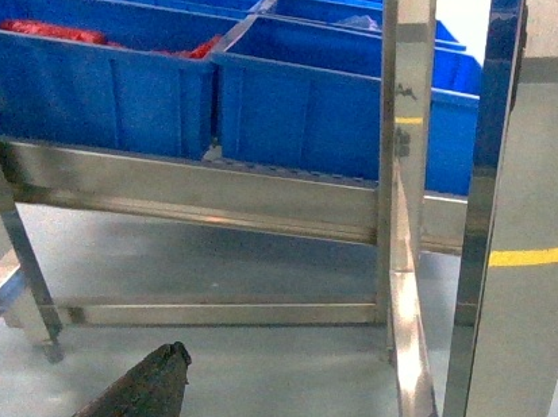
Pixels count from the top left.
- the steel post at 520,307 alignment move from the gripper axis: right: 5.6 centimetres, then down: 5.8 centimetres
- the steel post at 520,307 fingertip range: 12.2 centimetres
